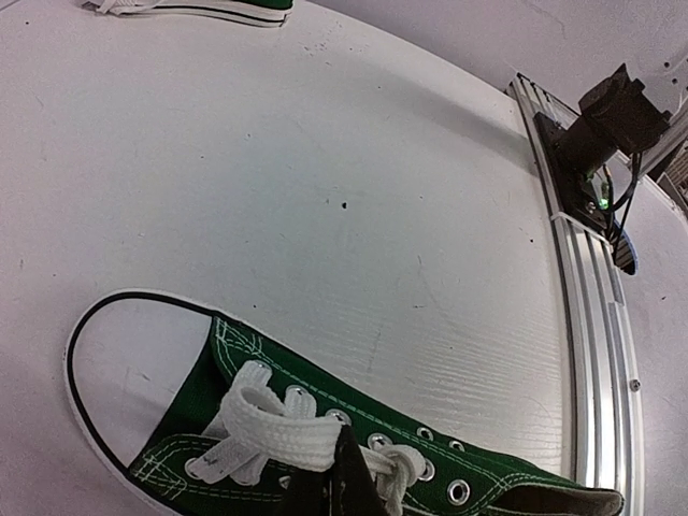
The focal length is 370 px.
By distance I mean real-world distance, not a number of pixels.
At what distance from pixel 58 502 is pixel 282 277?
0.550 ft

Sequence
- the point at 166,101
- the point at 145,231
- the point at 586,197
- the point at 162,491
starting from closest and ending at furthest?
the point at 162,491 < the point at 145,231 < the point at 166,101 < the point at 586,197

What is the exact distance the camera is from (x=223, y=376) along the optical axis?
0.400ft

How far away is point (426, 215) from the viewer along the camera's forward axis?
10.60 inches

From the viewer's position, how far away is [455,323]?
0.23m

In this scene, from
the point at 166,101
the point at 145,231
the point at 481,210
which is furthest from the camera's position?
the point at 481,210

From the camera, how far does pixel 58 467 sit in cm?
11.2

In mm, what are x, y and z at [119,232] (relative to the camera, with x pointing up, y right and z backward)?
(11, -122, -184)

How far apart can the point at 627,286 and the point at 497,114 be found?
26.6cm

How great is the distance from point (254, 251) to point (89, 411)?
0.12m

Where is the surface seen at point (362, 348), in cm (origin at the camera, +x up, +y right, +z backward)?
(-5.3, 1.5, -19.6)

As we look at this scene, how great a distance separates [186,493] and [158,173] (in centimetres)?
18.4

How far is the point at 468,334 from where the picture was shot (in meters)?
0.22

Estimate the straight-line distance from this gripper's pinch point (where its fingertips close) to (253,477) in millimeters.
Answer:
37

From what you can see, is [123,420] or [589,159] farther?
[589,159]

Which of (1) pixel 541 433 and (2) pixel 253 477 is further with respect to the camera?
(1) pixel 541 433

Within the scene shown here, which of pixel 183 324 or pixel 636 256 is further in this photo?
pixel 636 256

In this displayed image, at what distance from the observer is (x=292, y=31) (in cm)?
37.1

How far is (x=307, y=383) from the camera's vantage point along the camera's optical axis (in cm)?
13.0

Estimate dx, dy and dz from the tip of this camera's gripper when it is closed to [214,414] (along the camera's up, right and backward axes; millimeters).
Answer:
(-5, -43, -22)

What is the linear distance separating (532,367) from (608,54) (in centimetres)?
53.2

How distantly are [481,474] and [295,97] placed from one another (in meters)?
0.30

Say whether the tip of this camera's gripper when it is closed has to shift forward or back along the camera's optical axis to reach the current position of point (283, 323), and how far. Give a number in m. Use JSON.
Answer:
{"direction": "forward", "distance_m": 0.096}

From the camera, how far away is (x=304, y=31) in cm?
37.8

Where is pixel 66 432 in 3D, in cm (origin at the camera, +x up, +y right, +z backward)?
(-8.3, -12.3, -12.2)

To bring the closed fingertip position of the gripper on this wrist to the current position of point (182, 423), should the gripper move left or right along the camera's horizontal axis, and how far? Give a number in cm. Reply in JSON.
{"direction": "left", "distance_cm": 5.4}

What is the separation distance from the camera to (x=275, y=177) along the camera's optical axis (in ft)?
0.79
